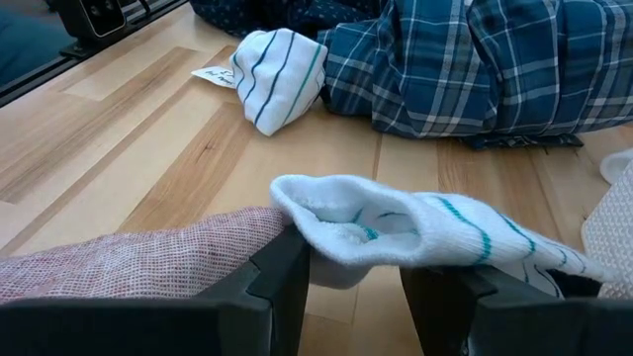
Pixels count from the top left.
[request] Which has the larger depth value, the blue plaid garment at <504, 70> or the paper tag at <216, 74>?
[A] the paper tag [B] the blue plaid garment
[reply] [A]
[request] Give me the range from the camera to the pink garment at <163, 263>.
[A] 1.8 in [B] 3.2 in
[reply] [B]
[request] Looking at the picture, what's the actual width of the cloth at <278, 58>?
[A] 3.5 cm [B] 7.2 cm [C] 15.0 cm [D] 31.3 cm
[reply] [B]
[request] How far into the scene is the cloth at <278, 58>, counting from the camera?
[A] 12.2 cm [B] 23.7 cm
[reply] [B]
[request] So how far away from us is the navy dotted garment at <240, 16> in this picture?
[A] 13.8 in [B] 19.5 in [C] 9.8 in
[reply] [A]
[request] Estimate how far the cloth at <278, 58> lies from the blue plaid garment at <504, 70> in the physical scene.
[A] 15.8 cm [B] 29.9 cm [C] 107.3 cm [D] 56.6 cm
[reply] [A]
